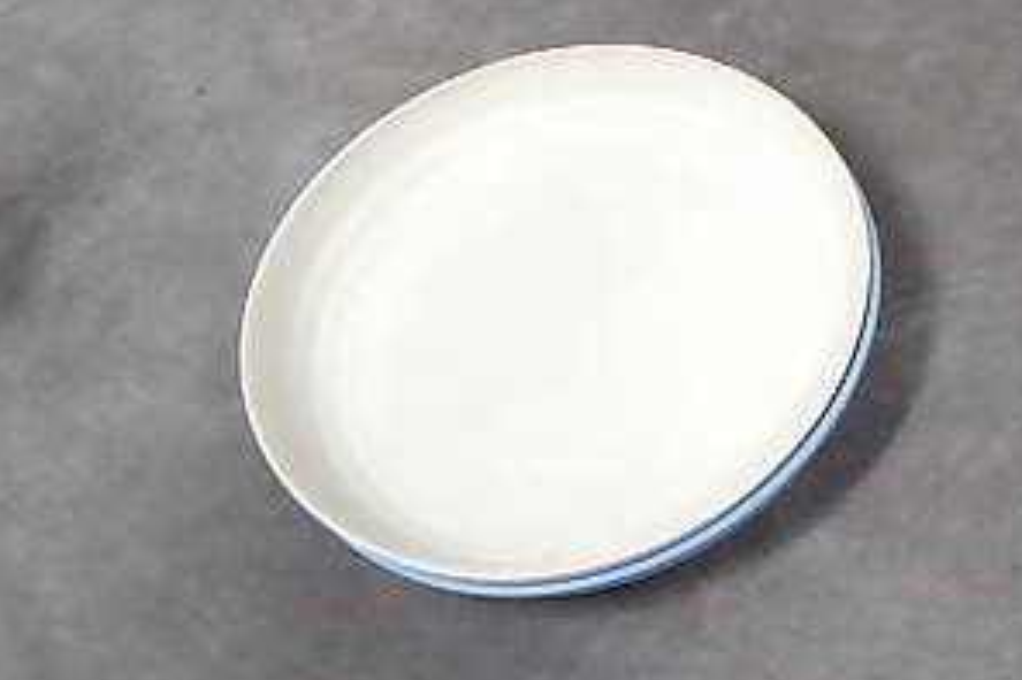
### Could a parallel gripper set to 0.1 m close around the white plate seen at 557,326? True or false?
false

### How far from the camera would you say the white plate seen at 557,326 is? Reply in plain English.
Depth: 0.508 m.

